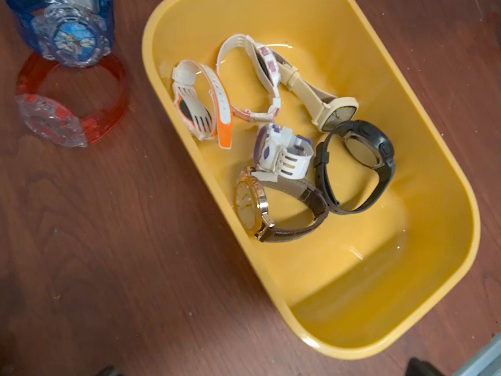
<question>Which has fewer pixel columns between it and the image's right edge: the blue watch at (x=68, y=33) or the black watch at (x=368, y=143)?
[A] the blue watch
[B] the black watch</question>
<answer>[B] the black watch</answer>
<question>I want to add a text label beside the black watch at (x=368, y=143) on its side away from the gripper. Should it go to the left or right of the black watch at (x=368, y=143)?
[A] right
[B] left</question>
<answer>[A] right</answer>
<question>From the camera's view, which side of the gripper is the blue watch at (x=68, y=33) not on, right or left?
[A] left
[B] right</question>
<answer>[B] right</answer>
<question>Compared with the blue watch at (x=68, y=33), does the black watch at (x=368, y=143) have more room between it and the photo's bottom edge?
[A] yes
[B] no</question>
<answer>[B] no</answer>
